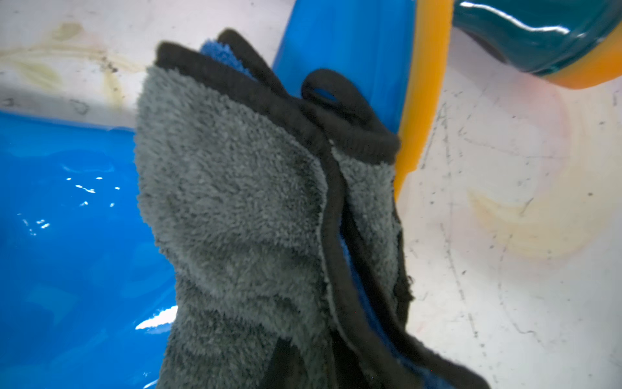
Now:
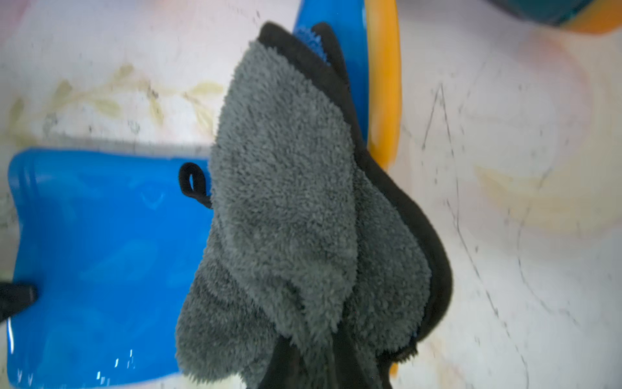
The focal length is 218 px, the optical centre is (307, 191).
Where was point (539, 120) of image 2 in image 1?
[526, 150]
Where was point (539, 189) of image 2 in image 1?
[521, 217]
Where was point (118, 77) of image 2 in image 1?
[59, 38]
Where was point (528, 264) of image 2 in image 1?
[506, 288]
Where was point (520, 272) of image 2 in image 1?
[499, 295]
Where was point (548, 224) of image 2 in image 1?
[526, 250]
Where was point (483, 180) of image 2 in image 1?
[475, 204]
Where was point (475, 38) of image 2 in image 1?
[479, 61]
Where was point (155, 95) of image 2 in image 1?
[114, 69]
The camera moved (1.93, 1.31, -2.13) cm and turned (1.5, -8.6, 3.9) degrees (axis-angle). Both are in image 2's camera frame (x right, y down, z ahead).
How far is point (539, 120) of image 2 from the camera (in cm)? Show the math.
Same point in image 1: (526, 150)
Lens distortion: small
Corrected for the turn = (526, 150) rotated by (-1.5, 8.6, -3.9) degrees = (598, 130)
Shift in x = 598 - 539 = 59 px
Pixels from centre = 598 - 307 = 291 px
Depth = (focal length * move right - pixels from centre * move ahead) / shift = (218 * 1.93 - 291 * (-2.13)) / 59 = (420.74 - (-619.83)) / 59 = 1040.57 / 59 = 17.6 cm
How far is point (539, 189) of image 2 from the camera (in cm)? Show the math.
Same point in image 1: (521, 217)
Lens distortion: small
Corrected for the turn = (521, 217) rotated by (-1.5, 8.6, -3.9) degrees = (600, 210)
Shift in x = 600 - 539 = 61 px
Pixels from centre = 600 - 307 = 293 px
Depth = (focal length * move right - pixels from centre * move ahead) / shift = (218 * 1.93 - 293 * (-2.13)) / 61 = (420.74 - (-624.09)) / 61 = 1044.83 / 61 = 17.1 cm
